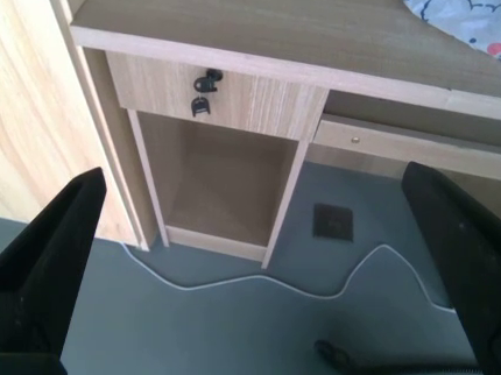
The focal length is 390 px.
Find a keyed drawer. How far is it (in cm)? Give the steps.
Position in the image: (261, 105)
Edge pixels: (113, 78), (320, 115)
Apparent size = √((320 − 113)² + (115 − 78)²) = 210 px
Actual size ≈ 29.6 cm
Distance from the camera = focal length × actual size / apparent size = 390 × 29.6 / 210 = 55.0 cm
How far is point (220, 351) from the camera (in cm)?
98.7
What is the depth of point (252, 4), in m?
0.498
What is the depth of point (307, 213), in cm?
117.4
